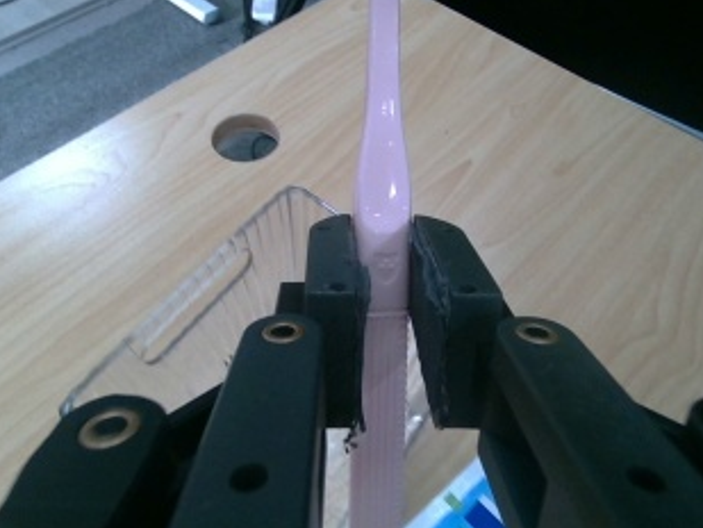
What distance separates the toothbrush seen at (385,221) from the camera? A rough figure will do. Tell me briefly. Seen from the camera, the toothbrush seen at (385,221) lies at a depth of 4 inches.
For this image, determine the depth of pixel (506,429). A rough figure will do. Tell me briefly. Along the camera's viewing axis, pixel (506,429) is 3 inches out.
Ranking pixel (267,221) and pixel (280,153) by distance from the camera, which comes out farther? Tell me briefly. Between pixel (280,153) and pixel (267,221), the one that lies farther from the camera is pixel (280,153).
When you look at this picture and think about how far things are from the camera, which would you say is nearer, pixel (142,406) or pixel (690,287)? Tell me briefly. Looking at pixel (142,406) and pixel (690,287), what sits nearer the lens is pixel (142,406).
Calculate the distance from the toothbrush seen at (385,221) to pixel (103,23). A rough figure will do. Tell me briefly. distance from the toothbrush seen at (385,221) to pixel (103,23) is roughly 64 inches
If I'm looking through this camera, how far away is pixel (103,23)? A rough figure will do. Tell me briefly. Pixel (103,23) sits 55 inches from the camera.
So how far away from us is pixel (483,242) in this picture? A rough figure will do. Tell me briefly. From the lens, pixel (483,242) is about 13 inches away.
